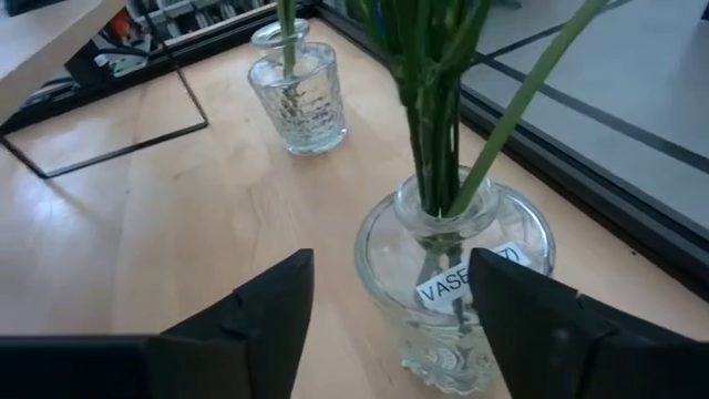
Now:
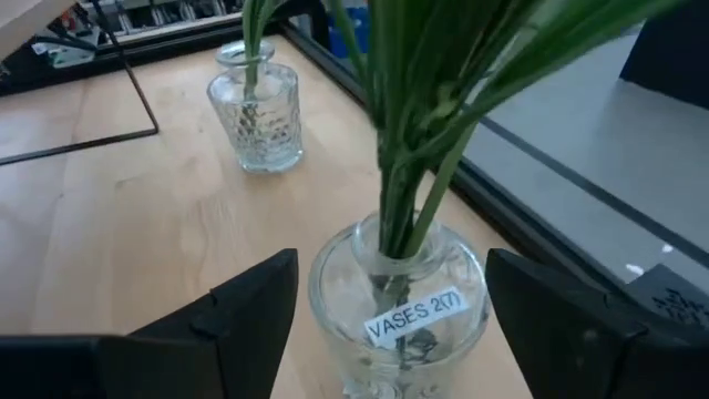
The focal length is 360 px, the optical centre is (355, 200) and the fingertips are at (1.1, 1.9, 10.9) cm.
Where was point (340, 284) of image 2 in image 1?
[387, 249]
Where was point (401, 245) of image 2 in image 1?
[447, 204]
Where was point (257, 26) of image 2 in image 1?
[290, 4]
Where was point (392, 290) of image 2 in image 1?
[442, 251]
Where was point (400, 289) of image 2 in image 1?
[451, 249]
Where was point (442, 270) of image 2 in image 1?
[495, 226]
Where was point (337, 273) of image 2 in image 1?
[383, 239]
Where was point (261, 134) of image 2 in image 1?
[304, 115]
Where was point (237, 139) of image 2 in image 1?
[281, 122]
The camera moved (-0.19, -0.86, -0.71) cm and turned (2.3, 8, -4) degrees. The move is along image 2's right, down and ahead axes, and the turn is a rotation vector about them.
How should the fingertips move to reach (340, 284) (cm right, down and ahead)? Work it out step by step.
Same point in image 1: (387, 249)
Lens distortion: small
Corrected for the turn = (387, 249) rotated by (-2.3, -8, 4) degrees = (333, 264)
Shift in y = 264 - 284 = -20 px
Pixels from centre = 264 - 200 = 64 px
Depth = (focal length × move down - pixels from centre × move ahead) / shift = (360 × (-0.86) - 64 × (-0.71)) / (-20) = (-309.6 - (-45.44)) / (-20) = -264.16 / (-20) = 13.2 cm
Right of the camera = (x - centre x) × depth / focal length = (340 - 355) × 13.2 / 360 = -0.6 cm
Down from the camera = (y - centre y) × depth / focal length = (284 - 200) × 13.2 / 360 = 3.1 cm
From the fingertips = (right, down, depth) - fingertips = (-0.6, 3.1, 13.2) - (1.1, 1.9, 10.9) = (-1.7, 1.2, 2.3) cm
If I closed now, would that point be between the fingertips? no
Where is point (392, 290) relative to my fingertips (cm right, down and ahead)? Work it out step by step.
Same point in image 1: (442, 251)
Lens distortion: small
Corrected for the turn = (442, 251) rotated by (-2.3, -8, 4) degrees = (386, 269)
Shift in y = 269 - 290 = -21 px
Pixels from centre = 269 - 200 = 69 px
Depth = (focal length × move down - pixels from centre × move ahead) / shift = (360 × (-0.86) - 69 × (-0.71)) / (-21) = (-309.6 - (-48.99)) / (-21) = -260.61 / (-21) = 12.4 cm
Right of the camera = (x - centre x) × depth / focal length = (392 - 355) × 12.4 / 360 = 1.3 cm
Down from the camera = (y - centre y) × depth / focal length = (290 - 200) × 12.4 / 360 = 3.1 cm
From the fingertips = (right, down, depth) - fingertips = (1.3, 3.1, 12.4) - (1.1, 1.9, 10.9) = (0.2, 1.2, 1.5) cm
If I closed now, would that point be between the fingertips? maybe
